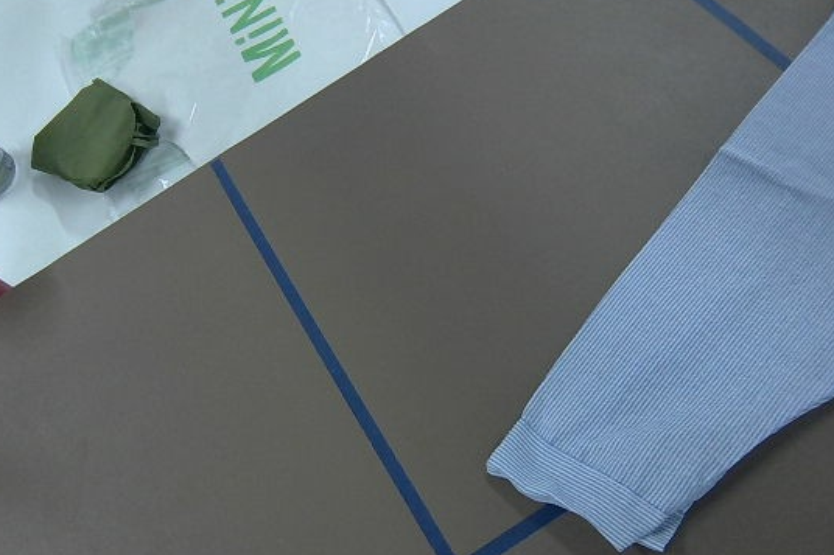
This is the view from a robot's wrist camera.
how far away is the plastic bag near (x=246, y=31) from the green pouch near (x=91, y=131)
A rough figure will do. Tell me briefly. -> roughly 8 inches
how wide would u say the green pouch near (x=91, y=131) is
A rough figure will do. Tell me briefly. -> Just about 4 inches.
